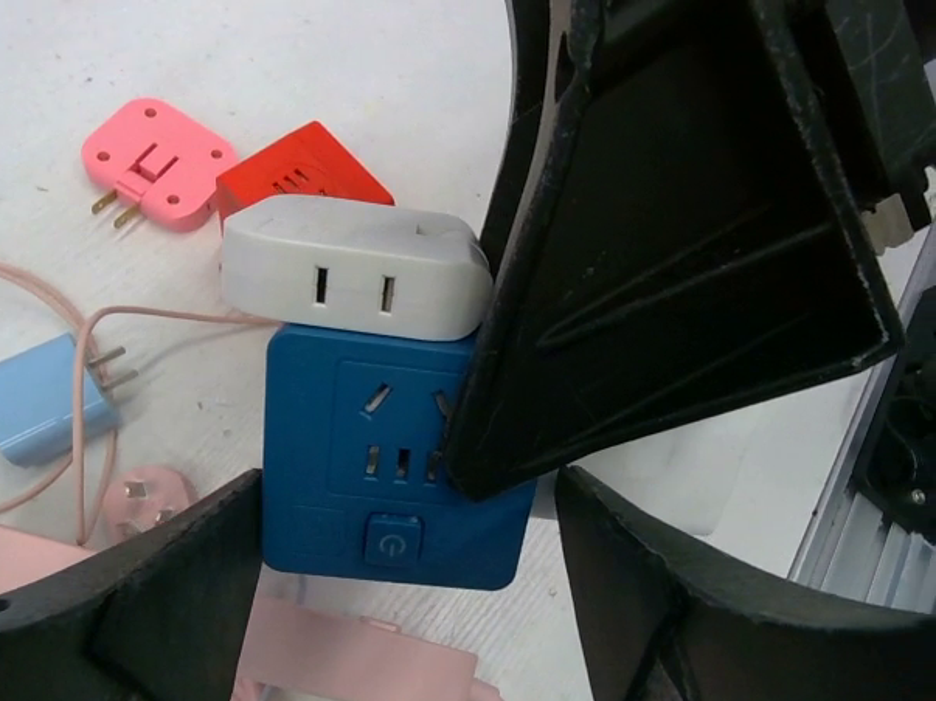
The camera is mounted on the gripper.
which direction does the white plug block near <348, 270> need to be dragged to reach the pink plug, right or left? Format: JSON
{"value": "left"}

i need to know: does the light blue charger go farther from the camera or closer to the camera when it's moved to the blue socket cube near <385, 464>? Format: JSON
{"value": "closer"}

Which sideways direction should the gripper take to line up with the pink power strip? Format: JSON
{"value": "left"}

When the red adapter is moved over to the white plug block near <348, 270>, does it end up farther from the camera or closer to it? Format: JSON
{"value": "closer"}

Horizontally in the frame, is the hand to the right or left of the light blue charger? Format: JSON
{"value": "right"}

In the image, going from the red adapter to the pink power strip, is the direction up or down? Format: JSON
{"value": "down"}

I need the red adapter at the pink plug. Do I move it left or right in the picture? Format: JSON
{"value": "left"}

